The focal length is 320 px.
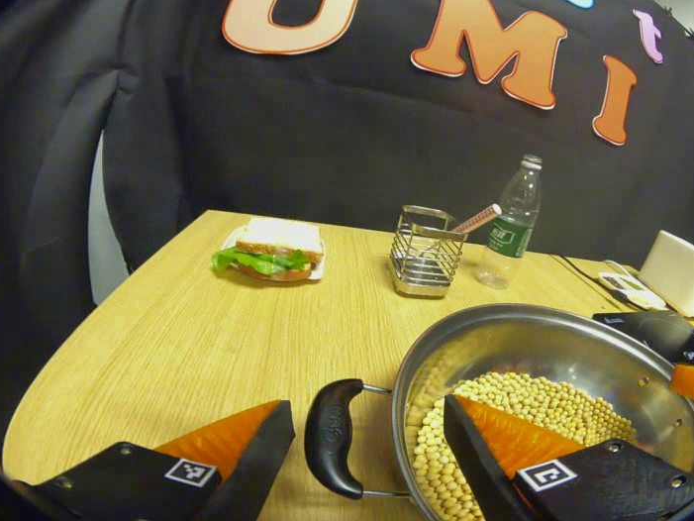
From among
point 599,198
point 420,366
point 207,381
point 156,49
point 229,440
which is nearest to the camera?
point 229,440

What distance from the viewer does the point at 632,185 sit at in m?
0.644

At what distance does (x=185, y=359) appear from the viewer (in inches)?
8.75

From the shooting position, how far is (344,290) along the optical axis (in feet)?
1.252

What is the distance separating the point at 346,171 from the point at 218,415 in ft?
1.901

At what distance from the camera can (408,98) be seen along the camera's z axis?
56.5 centimetres

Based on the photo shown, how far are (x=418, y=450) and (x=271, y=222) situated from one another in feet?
1.195

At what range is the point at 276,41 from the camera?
49.0cm

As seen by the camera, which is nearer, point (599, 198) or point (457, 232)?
point (457, 232)

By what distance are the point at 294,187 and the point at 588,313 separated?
0.638 meters

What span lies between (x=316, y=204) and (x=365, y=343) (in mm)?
460

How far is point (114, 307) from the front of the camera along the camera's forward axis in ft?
0.810

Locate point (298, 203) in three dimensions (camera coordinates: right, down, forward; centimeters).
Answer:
(-10.8, -14.2, 68.3)

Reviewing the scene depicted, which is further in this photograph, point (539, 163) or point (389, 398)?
point (539, 163)

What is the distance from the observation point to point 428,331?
20.2 cm

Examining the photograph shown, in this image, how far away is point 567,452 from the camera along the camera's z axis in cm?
7.4

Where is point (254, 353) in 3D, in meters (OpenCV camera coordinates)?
(-0.079, 0.089, 0.251)

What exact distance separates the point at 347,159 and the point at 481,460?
2.093 feet

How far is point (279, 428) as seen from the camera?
0.419 ft

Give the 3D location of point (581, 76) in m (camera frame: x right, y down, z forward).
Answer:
(0.585, -0.526, 0.500)

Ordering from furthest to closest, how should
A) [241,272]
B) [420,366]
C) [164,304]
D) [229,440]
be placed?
[241,272] → [164,304] → [420,366] → [229,440]

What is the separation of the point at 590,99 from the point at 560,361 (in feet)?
2.547

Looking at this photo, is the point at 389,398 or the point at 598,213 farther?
the point at 598,213
